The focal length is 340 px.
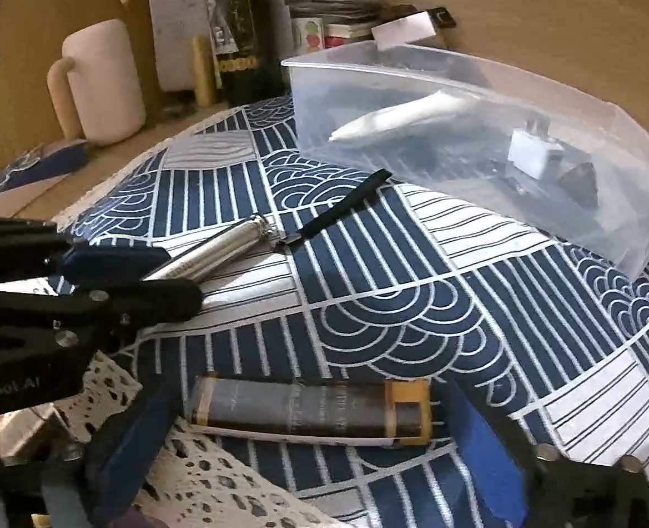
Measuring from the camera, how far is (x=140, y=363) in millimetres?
119

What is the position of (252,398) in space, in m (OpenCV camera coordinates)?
(-0.023, 0.044, 0.104)

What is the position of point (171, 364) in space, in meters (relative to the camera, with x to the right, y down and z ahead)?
(-0.060, 0.039, 0.120)

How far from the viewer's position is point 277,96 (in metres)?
0.370

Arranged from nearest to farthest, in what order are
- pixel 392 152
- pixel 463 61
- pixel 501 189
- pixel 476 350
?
pixel 476 350 → pixel 501 189 → pixel 392 152 → pixel 463 61

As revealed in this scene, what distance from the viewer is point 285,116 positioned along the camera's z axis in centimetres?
30.4

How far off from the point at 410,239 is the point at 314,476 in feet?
0.406

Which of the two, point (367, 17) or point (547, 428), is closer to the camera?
point (547, 428)

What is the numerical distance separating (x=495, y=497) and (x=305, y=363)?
0.081m

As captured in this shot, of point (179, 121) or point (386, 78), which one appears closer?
point (386, 78)

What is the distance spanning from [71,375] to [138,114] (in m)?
0.378

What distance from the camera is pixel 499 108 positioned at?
14.8 cm

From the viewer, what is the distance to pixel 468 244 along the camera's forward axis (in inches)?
6.70

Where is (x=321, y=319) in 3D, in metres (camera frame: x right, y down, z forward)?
(-0.001, 0.022, 0.138)

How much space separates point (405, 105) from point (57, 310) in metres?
0.188

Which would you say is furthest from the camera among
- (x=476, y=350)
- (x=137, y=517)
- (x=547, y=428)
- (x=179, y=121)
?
(x=179, y=121)

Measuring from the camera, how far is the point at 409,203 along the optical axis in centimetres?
19.6

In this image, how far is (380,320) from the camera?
0.451 ft

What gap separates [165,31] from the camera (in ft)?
1.133

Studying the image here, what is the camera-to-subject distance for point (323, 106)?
0.660 feet

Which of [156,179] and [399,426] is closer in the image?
[399,426]

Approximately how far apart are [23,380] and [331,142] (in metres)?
0.210

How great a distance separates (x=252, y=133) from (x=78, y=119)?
0.737ft
